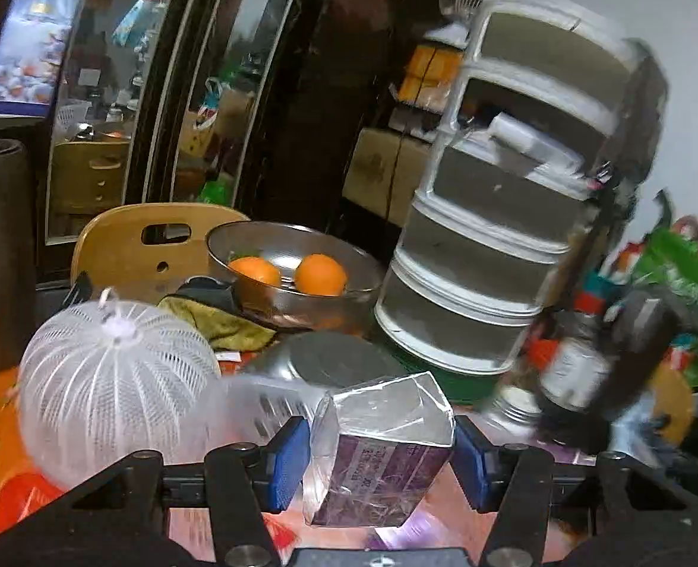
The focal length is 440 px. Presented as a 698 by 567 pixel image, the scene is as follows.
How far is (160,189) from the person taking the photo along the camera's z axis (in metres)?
1.015

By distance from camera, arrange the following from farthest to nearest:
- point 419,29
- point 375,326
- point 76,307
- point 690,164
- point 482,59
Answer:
point 419,29 > point 690,164 > point 375,326 > point 482,59 > point 76,307

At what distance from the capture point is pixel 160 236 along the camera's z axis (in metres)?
0.821

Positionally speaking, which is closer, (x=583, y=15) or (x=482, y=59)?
(x=583, y=15)

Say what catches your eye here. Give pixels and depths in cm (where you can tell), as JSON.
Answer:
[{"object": "white mesh dome cover", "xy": [117, 386]}, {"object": "steel bowl", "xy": [258, 243], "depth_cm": 80.2}, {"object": "upturned grey colander", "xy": [331, 361], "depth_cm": 50.5}, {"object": "purple box", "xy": [378, 480], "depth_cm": 13.3}, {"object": "tall white tiered rack", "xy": [496, 200], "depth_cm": 52.6}]

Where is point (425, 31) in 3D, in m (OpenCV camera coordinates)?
(0.231, -0.822, 1.248)

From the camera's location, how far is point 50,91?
25.54 inches

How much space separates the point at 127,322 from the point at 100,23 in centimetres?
80.7

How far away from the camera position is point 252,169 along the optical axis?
3.867 ft

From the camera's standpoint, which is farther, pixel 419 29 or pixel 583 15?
pixel 419 29

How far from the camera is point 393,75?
126.3cm

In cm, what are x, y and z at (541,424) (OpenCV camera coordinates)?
(22.2, 16.1, 45.8)

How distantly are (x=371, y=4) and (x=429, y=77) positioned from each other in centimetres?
28.2

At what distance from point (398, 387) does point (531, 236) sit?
1.500ft

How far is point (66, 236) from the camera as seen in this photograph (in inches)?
35.20

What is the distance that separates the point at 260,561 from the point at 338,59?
4.165 feet

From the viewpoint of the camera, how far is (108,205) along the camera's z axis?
1.184 m

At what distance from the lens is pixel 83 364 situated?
332 mm
